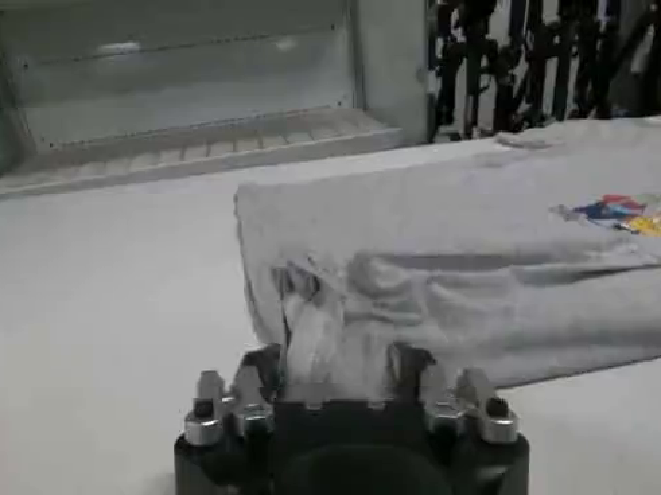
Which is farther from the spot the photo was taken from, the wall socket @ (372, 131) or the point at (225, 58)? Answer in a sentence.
I can't tell, because I don't see any wall socket.
Estimate the camera's range to the shirt @ (483, 269). Tell me briefly.
It's about 30 centimetres away.
